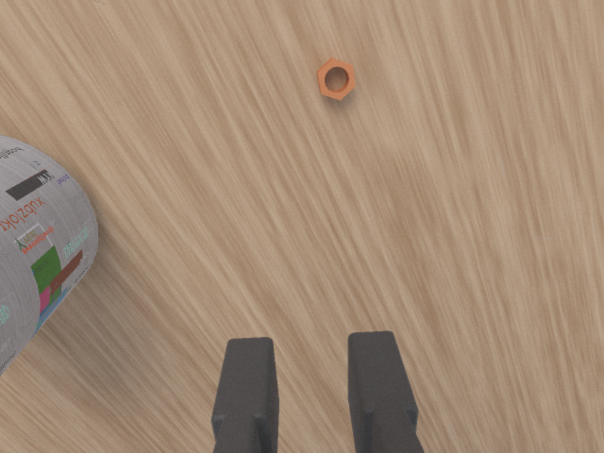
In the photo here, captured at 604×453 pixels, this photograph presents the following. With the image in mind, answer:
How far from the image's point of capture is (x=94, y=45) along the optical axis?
0.14 meters

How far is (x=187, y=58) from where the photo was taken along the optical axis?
14.7cm

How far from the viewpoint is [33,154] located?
0.15 metres

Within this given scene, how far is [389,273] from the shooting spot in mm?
191

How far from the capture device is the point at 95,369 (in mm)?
207

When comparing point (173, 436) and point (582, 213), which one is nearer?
point (582, 213)

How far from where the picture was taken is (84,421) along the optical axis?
222mm

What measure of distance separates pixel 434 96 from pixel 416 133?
1.5 cm

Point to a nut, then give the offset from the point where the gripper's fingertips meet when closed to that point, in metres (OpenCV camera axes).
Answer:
(345, 87), offset (0.014, -0.082, 0.062)

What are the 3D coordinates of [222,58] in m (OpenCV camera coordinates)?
(-0.029, -0.062, 0.148)

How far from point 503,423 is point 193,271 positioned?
202mm

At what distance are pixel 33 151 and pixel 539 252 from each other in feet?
0.72

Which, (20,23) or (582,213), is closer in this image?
(20,23)

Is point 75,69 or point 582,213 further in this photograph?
point 582,213

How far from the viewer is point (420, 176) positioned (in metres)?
0.17

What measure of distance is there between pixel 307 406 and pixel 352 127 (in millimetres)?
155

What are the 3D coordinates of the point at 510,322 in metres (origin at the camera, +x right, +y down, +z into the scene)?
(0.107, 0.049, 0.206)

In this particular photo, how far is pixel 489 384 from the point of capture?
0.23 metres
